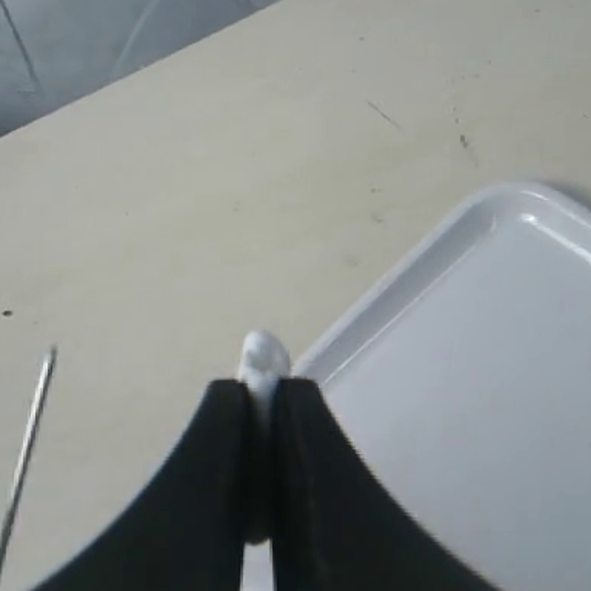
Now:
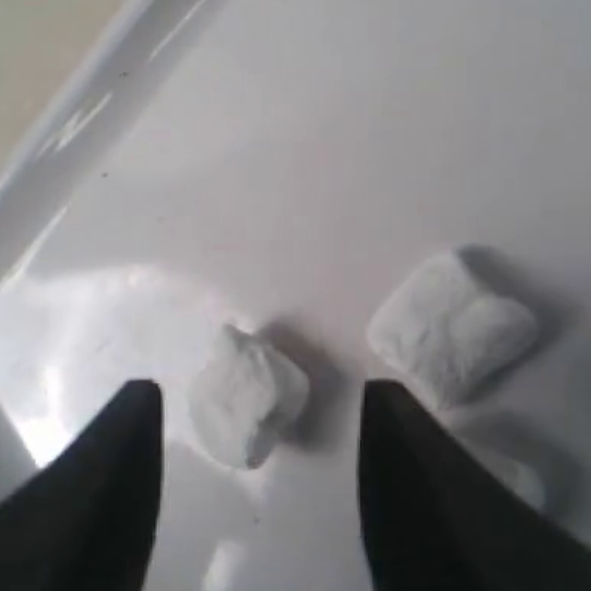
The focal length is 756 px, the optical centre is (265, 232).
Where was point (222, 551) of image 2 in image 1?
out of view
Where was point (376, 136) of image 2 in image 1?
[450, 447]
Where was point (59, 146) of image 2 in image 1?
hidden
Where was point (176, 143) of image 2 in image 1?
hidden
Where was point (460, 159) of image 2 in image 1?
[498, 465]
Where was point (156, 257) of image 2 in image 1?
hidden
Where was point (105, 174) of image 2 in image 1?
hidden
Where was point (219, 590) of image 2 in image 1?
out of view
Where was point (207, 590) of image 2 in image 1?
out of view
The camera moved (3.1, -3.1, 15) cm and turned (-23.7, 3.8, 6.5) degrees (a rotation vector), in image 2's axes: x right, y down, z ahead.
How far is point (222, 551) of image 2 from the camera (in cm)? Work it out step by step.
Match in image 1: out of view, so can't triangulate
Estimated depth ≈ 18.3 cm
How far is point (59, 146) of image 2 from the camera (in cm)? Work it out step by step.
Match in image 1: hidden, so can't triangulate
Estimated depth ≈ 21.5 cm
